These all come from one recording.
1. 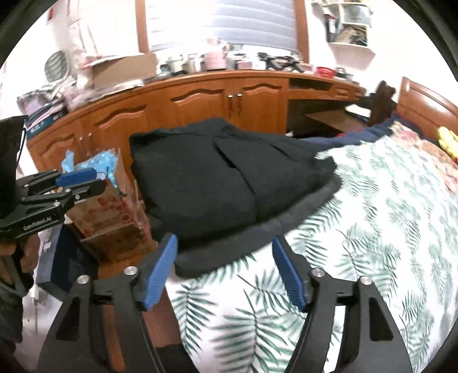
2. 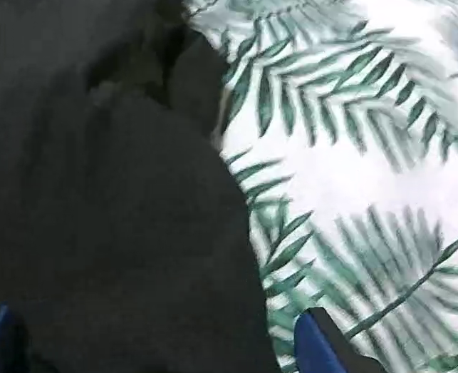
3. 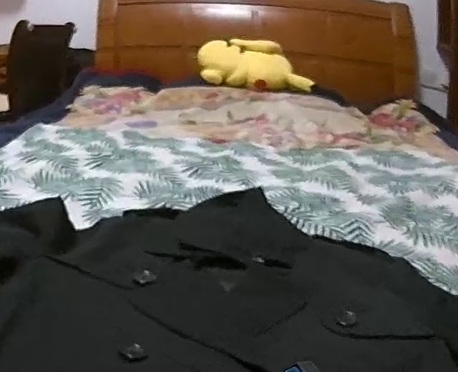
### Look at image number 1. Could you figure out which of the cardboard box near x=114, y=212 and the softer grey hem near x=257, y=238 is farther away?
the cardboard box

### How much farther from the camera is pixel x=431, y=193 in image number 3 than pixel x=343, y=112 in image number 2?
0.555 metres

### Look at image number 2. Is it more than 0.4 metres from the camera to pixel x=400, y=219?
no

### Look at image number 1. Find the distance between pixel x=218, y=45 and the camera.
0.824 metres

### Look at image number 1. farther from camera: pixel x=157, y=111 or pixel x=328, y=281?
pixel x=157, y=111

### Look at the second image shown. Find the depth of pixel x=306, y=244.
0.149 metres

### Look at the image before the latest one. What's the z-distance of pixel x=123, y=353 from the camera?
0.101 metres

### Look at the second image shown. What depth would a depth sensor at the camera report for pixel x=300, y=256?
0.145 metres

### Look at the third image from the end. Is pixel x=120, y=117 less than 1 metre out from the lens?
yes

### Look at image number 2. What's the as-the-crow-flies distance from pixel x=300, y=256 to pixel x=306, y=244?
0.006 metres

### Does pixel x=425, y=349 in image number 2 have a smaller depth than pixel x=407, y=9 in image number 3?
yes

